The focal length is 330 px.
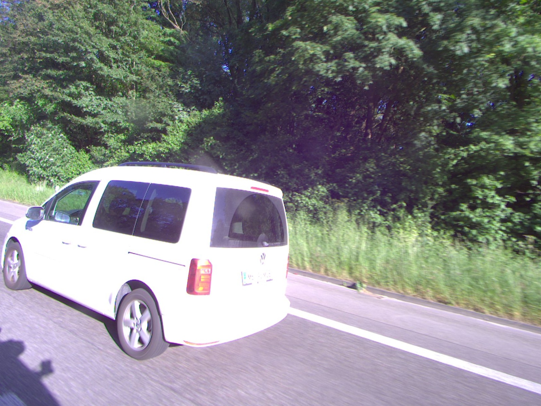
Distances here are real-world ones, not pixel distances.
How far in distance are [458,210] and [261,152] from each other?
321 inches

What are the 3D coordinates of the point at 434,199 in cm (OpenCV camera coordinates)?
(548, -13, 1091)

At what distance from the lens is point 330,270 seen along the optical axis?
826 cm

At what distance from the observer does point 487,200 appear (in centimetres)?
976

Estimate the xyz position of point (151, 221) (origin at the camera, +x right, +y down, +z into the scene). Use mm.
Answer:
(-1128, 167, 3234)

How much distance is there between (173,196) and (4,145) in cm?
3405

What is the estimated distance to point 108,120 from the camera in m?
20.5

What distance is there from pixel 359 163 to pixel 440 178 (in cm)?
323

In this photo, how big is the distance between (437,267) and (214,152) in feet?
31.5

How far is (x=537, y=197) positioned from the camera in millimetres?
9361

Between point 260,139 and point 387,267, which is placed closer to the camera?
point 387,267

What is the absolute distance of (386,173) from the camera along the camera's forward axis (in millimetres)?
11444

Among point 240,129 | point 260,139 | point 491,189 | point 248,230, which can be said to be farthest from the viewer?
point 240,129

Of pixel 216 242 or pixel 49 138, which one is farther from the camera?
pixel 49 138

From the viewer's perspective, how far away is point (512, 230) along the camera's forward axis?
30.1ft

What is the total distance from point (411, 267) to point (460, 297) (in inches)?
46.3

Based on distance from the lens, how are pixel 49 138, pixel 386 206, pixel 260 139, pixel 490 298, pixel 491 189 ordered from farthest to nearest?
pixel 49 138, pixel 260 139, pixel 386 206, pixel 491 189, pixel 490 298

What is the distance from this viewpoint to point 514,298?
6.27 meters

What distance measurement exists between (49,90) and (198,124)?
10553 mm

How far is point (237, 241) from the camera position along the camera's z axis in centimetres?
264

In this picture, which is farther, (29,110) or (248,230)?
(29,110)

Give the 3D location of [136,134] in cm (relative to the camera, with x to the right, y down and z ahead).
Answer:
(-787, -385, 2005)

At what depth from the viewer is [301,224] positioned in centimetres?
273
